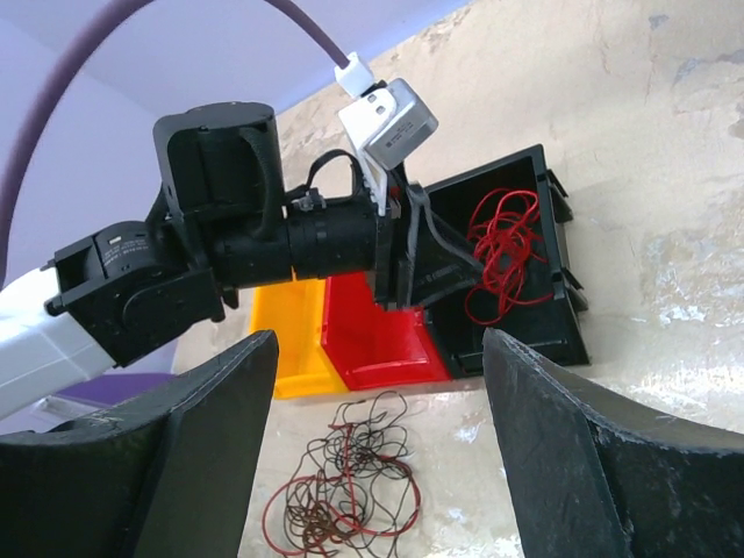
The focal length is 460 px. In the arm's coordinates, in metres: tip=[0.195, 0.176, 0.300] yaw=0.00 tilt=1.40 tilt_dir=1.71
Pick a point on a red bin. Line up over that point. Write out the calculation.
Red bin: pixel (376, 348)
Spot straight below the gripper: (611, 443)
Gap right in the image ≈ -0.221 m
Gap up in the image ≈ 0.123 m
Image right, in the arm's axes = (cos(yaw), sin(yaw)) = (cos(0.00), sin(0.00)) = (1.000, 0.000)
Image up, in the arm's axes = (-sin(yaw), cos(yaw)) = (0.000, 1.000)
Move = gap right * image right + gap up * image up = -0.221 * (1.000, 0.000) + 0.123 * (0.000, 1.000) = (-0.221, 0.123) m
Goal = tip + move = (0.195, 0.176) + (-0.221, 0.123) = (-0.026, 0.299) m
Length of the move = sqrt((-0.221)^2 + 0.123^2) = 0.253 m
Lined up to begin with (within 0.02 m)? 0.253 >= 0.02, so no
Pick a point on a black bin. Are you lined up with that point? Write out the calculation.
Black bin: pixel (546, 326)
Spot straight below the gripper: (611, 443)
Gap right in the image ≈ -0.030 m
Gap up in the image ≈ 0.103 m
Image right, in the arm's axes = (cos(yaw), sin(yaw)) = (cos(0.00), sin(0.00)) = (1.000, 0.000)
Image up, in the arm's axes = (-sin(yaw), cos(yaw)) = (0.000, 1.000)
Move = gap right * image right + gap up * image up = -0.030 * (1.000, 0.000) + 0.103 * (0.000, 1.000) = (-0.030, 0.103) m
Goal = tip + move = (0.195, 0.176) + (-0.030, 0.103) = (0.165, 0.279) m
Length of the move = sqrt((-0.030)^2 + 0.103^2) = 0.107 m
Lined up (within 0.02 m)? 0.107 >= 0.02, so no
